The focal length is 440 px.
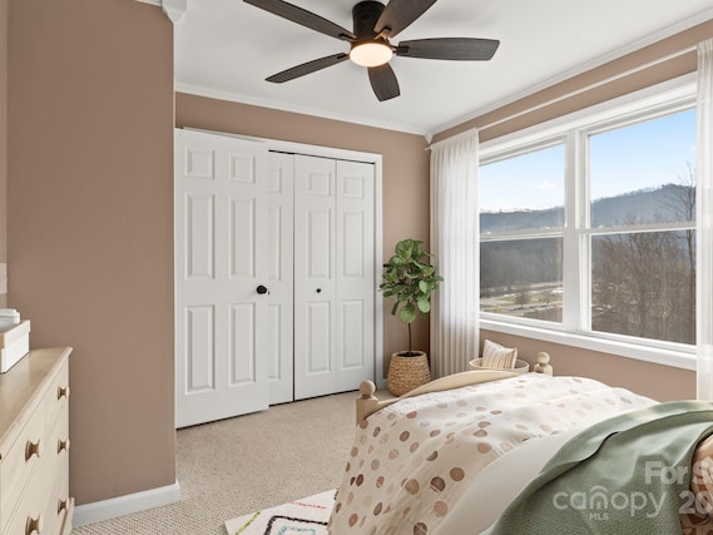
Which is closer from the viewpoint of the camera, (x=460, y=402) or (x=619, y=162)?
(x=460, y=402)

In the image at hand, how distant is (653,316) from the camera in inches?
113

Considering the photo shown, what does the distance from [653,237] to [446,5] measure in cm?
200

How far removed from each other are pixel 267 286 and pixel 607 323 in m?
2.72

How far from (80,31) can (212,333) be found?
2.17m

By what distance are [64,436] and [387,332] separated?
304 cm

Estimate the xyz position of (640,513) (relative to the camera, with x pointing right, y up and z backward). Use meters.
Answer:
(0.56, -0.49, -0.85)

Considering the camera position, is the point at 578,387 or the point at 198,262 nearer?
the point at 578,387

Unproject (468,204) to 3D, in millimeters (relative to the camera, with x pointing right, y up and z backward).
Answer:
(1050, 588, -4099)

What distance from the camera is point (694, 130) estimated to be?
2678 mm

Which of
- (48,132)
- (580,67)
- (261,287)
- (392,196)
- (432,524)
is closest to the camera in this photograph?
(432,524)

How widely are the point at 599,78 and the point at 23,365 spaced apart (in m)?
3.61

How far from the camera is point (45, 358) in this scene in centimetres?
174

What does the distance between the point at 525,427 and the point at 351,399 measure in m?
2.87

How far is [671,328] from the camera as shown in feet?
9.11

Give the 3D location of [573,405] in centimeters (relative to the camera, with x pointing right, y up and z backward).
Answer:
(78, -50, -156)

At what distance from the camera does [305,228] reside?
13.3ft

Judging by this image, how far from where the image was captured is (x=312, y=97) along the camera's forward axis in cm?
376

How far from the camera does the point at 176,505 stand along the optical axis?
7.68ft

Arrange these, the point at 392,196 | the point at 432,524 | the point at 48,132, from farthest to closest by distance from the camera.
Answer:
the point at 392,196
the point at 48,132
the point at 432,524

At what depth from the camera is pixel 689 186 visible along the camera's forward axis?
2693mm

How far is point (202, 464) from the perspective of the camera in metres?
2.81

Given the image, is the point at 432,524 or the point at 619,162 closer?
the point at 432,524
